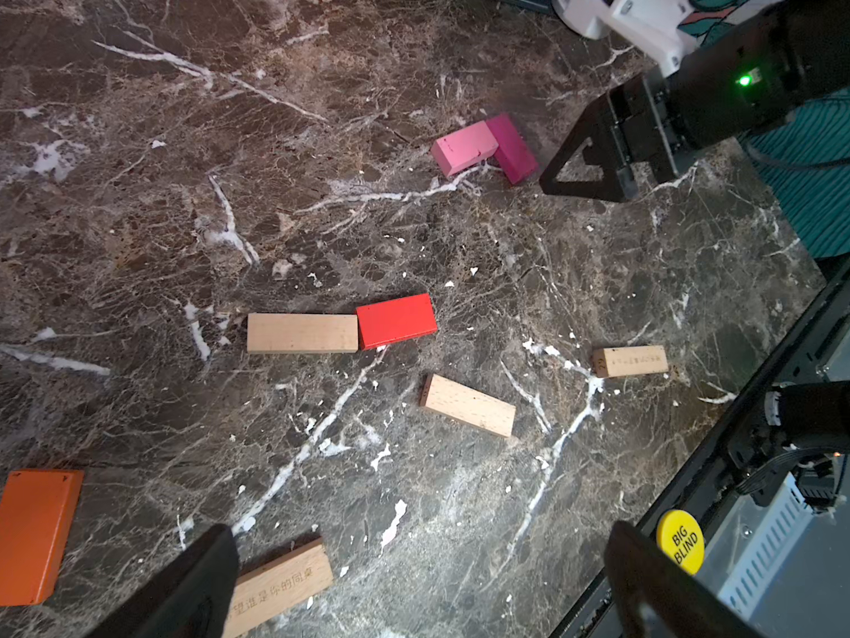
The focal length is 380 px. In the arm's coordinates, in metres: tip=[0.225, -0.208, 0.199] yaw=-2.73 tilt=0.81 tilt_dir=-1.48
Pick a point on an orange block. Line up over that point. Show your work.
Orange block: at (26, 538)
Where the gripper would land: (332, 481)
Offset right in the picture ~ -0.159 m
Offset up in the picture ~ -0.021 m
Picture right, in the arm's axes = (cos(yaw), sin(yaw)) = (cos(-2.73), sin(-2.73)) = (-0.916, -0.400)
Picture up, in the arm's axes = (-sin(yaw), cos(yaw)) = (0.400, -0.916)
Move = offset right * picture right + offset up * picture up = -0.159 * (-0.916, -0.400) + (-0.021) * (0.400, -0.916) = (0.137, 0.083) m
Goal = tip + move = (0.225, -0.208) + (0.137, 0.083) = (0.362, -0.125) m
Length of the move = sqrt(0.137**2 + 0.083**2) = 0.160 m
Lined up already (within 0.02 m)? 0.160 >= 0.02, so no
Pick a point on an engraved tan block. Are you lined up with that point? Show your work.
Engraved tan block: at (278, 584)
Where the gripper would land: (332, 481)
Offset right in the picture ~ -0.030 m
Offset up in the picture ~ -0.054 m
Picture right, in the arm's axes = (cos(yaw), sin(yaw)) = (cos(-2.73), sin(-2.73)) = (-0.916, -0.400)
Picture up, in the arm's axes = (-sin(yaw), cos(yaw)) = (0.400, -0.916)
Move = offset right * picture right + offset up * picture up = -0.030 * (-0.916, -0.400) + (-0.054) * (0.400, -0.916) = (0.006, 0.061) m
Goal = tip + move = (0.225, -0.208) + (0.006, 0.061) = (0.231, -0.147) m
Length of the move = sqrt(0.006**2 + 0.061**2) = 0.061 m
Lined up (within 0.02 m)? 0.061 >= 0.02, so no
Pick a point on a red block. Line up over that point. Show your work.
Red block: at (396, 320)
Where the gripper would land: (332, 481)
Offset right in the picture ~ 0.040 m
Offset up in the picture ~ 0.109 m
Picture right, in the arm's axes = (cos(yaw), sin(yaw)) = (cos(-2.73), sin(-2.73)) = (-0.916, -0.400)
Picture up, in the arm's axes = (-sin(yaw), cos(yaw)) = (0.400, -0.916)
Move = offset right * picture right + offset up * picture up = 0.040 * (-0.916, -0.400) + 0.109 * (0.400, -0.916) = (0.007, -0.116) m
Goal = tip + move = (0.225, -0.208) + (0.007, -0.116) = (0.232, -0.324) m
Length of the move = sqrt(0.007**2 + (-0.116)**2) = 0.116 m
Lined up already (within 0.02 m)? 0.116 >= 0.02, so no
